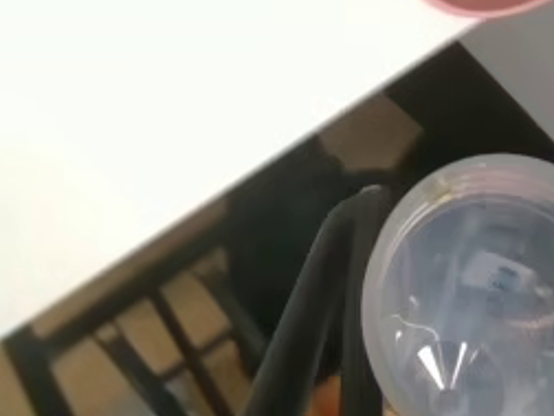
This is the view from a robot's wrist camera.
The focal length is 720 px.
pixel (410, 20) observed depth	353 mm.
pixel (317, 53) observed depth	339 mm.
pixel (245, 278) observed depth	939 mm.
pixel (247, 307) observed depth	924 mm.
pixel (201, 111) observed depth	330 mm.
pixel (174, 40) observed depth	292 mm.
